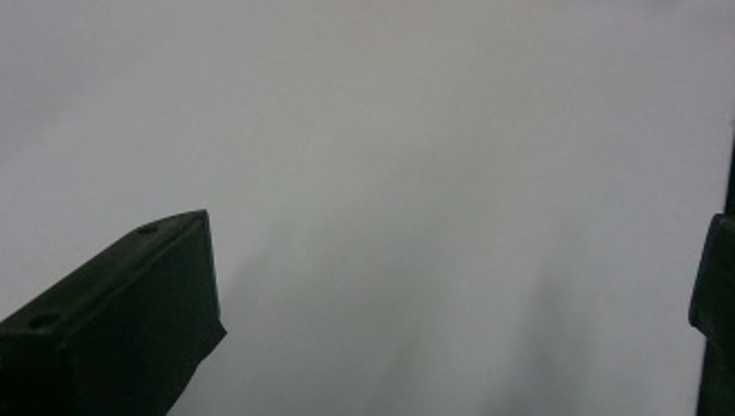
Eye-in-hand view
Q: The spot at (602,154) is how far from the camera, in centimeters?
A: 19.0 centimeters
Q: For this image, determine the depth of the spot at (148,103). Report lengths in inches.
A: 8.7 inches
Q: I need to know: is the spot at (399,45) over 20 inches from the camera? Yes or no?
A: no
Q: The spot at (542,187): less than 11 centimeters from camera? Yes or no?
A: no
